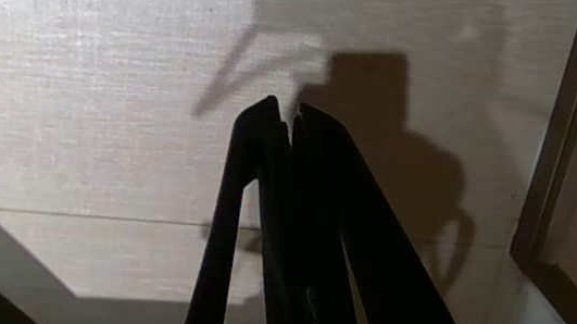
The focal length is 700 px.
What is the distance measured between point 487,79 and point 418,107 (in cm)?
4.7

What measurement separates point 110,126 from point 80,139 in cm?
2.2

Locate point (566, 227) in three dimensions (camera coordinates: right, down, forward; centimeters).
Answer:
(17.7, 4.2, 46.5)

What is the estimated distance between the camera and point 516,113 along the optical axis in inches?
18.77

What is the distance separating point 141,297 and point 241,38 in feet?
0.67

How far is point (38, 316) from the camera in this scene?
50.5cm

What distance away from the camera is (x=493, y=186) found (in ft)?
1.62

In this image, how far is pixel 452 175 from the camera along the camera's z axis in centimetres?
48.9

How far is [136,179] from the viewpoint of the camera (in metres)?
0.47

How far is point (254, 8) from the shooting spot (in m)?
0.44

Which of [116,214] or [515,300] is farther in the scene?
[515,300]

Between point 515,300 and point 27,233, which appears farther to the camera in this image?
point 515,300

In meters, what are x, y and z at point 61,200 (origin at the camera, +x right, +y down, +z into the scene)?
(-0.157, 0.026, 0.473)

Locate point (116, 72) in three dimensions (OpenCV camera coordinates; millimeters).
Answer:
(-111, -58, 443)

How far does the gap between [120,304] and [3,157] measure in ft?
0.45

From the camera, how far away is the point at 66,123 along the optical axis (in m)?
0.45

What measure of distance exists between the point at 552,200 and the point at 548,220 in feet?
0.04

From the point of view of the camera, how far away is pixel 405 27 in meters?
0.45

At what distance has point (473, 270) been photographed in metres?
0.52

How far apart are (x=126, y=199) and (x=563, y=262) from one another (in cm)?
29.0
